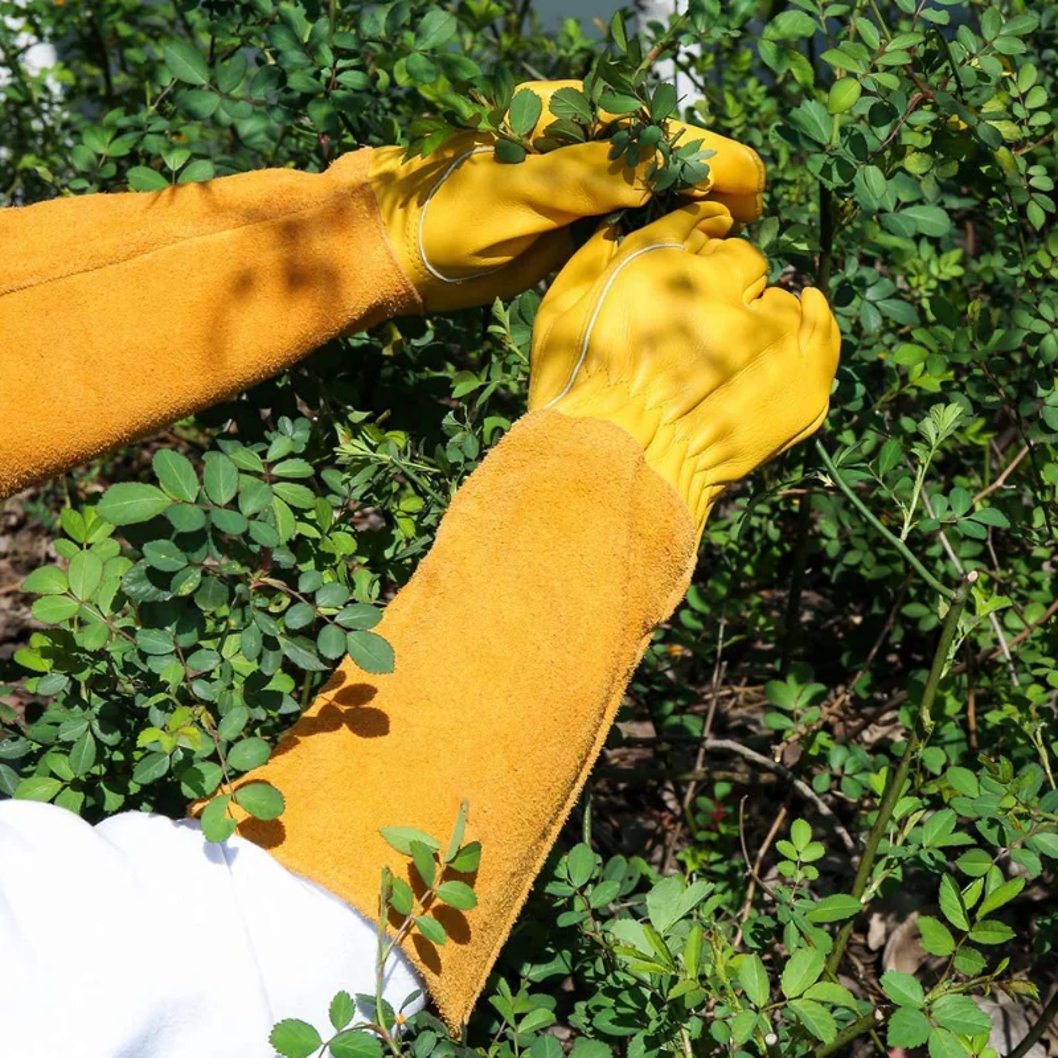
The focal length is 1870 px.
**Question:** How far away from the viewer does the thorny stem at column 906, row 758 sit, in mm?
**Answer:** From the lens, the thorny stem at column 906, row 758 is about 1026 millimetres away.

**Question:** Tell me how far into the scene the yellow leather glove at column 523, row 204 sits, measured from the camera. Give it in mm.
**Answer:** The estimated depth of the yellow leather glove at column 523, row 204 from the camera is 1036 millimetres.

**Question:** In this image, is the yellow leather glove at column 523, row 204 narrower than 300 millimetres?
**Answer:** Yes.

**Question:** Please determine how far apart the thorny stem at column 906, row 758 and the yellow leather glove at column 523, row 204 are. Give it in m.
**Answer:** The distance separating the thorny stem at column 906, row 758 and the yellow leather glove at column 523, row 204 is roughly 0.372 metres.

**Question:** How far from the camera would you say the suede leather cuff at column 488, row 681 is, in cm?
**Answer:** Looking through the camera, the suede leather cuff at column 488, row 681 is about 91.4 centimetres away.

